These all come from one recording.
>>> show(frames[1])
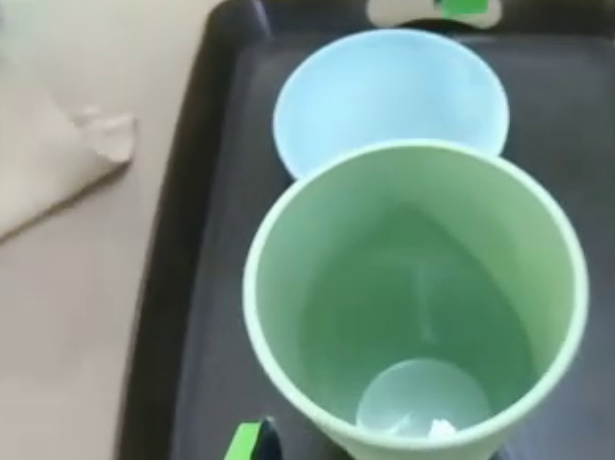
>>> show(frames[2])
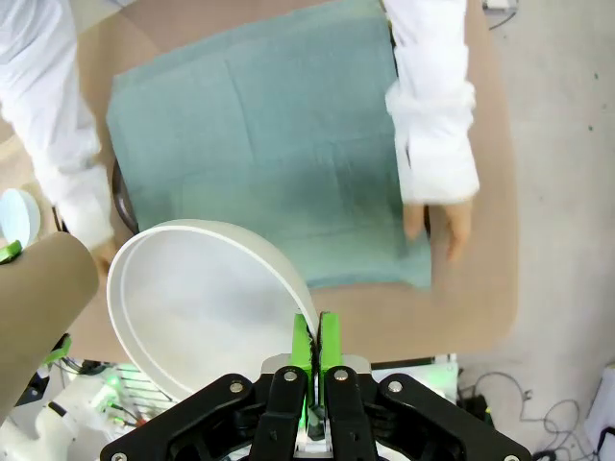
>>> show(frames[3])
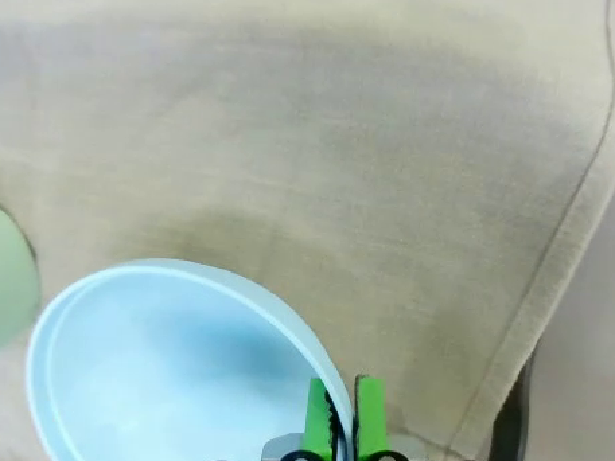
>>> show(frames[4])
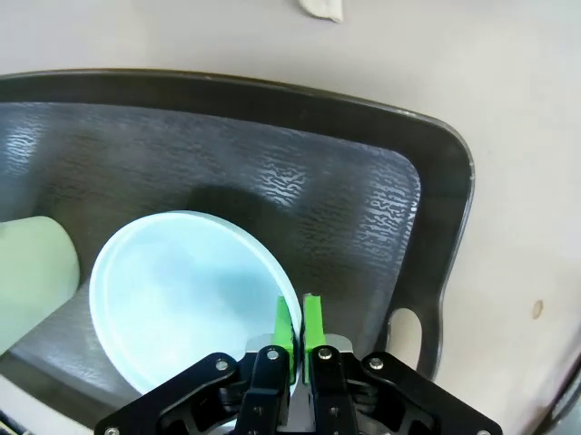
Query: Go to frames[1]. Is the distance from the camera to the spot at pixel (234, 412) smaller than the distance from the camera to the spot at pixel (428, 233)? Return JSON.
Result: {"result": false}
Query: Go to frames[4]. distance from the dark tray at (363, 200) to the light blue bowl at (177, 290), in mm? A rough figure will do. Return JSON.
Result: {"result_mm": 108}
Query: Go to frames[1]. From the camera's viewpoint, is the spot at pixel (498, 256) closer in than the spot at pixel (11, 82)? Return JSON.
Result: {"result": true}
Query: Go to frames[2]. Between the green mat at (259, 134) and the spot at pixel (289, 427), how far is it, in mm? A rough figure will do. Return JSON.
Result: {"result_mm": 382}
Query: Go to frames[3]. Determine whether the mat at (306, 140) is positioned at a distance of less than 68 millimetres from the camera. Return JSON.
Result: {"result": false}
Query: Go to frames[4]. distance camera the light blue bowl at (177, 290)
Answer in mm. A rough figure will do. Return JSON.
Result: {"result_mm": 158}
